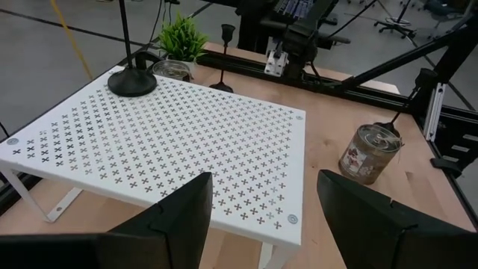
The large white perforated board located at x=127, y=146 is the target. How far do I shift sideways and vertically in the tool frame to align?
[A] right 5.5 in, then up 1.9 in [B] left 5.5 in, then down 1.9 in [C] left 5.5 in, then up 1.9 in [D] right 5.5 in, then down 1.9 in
B
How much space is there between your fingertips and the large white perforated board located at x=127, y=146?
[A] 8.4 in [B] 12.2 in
A
